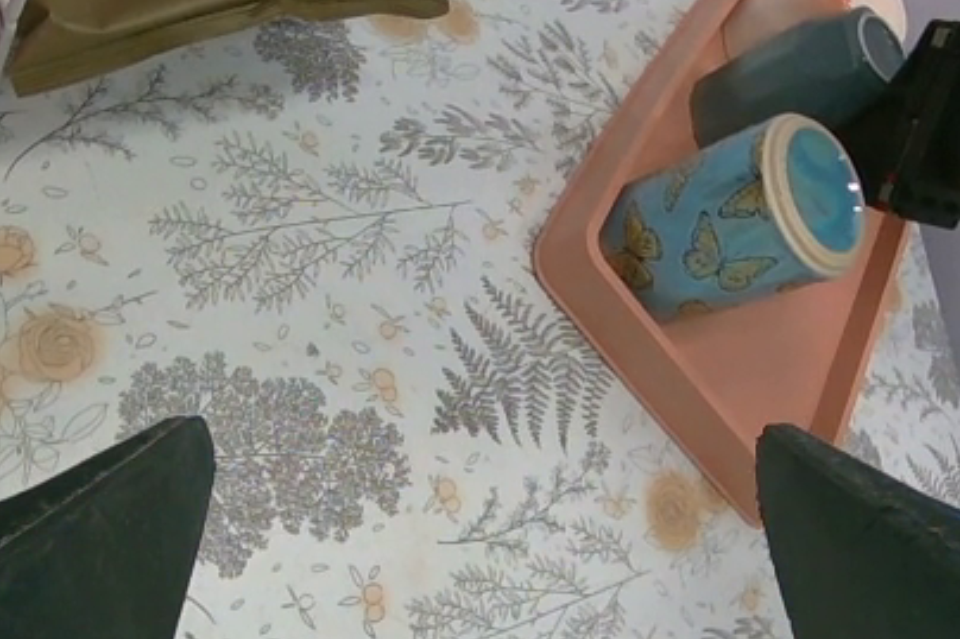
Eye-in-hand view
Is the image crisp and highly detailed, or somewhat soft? Somewhat soft
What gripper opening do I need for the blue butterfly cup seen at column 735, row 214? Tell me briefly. Close to 81 mm.
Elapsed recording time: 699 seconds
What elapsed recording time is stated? 699 seconds
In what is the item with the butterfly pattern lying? It is lying in a salmon-coloured tray.
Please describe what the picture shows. The picture shows a surface with a botanical print, on which a pinkish-orange tray holds cups, with a brownish-gold package at the upper left and dark gripper fingers at the lower edges.
